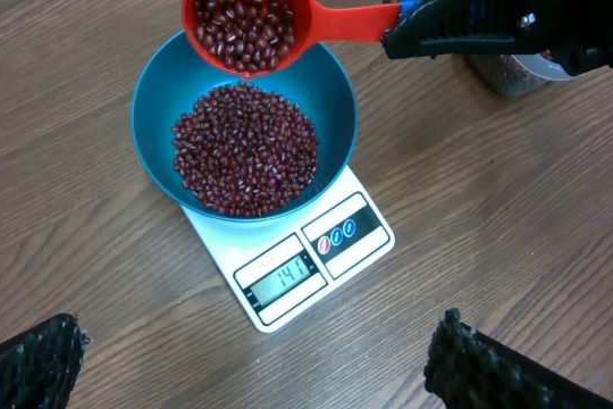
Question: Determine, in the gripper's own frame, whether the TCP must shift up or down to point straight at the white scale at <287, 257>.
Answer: Down

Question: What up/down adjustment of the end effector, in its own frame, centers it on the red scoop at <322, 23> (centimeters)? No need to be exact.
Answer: Up 7 cm

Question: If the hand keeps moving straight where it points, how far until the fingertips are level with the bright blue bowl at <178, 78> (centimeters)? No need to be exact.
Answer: 25 cm

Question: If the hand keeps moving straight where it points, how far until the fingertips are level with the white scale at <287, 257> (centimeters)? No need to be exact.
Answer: 20 cm

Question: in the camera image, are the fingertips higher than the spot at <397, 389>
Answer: Yes

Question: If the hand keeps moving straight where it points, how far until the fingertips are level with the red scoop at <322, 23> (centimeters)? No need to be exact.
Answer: 13 cm

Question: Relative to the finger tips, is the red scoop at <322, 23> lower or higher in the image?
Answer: Higher

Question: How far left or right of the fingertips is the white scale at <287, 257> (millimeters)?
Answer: Right 23 mm

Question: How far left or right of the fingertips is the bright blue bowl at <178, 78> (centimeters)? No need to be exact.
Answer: Left 7 cm

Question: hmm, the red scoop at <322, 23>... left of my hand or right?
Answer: Right

